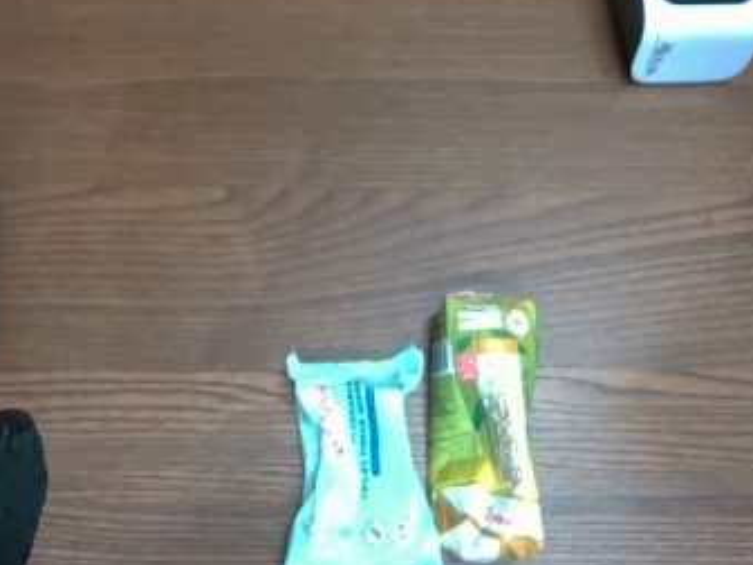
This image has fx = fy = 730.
To line the hand up with the teal packet at <361, 550>, how far left or right, and how far up or down? Reply in plain English. -> Just 26 millimeters left and 250 millimeters down.
Figure out whether the green packet at <487, 326> lies left or right of the hand. Reply in plain English. -> It's right for the green packet at <487, 326>.
Along the line the hand is pointing, how far ahead of the fingertips does the green packet at <487, 326> lie? Reply in plain English. -> 257 millimeters ahead.
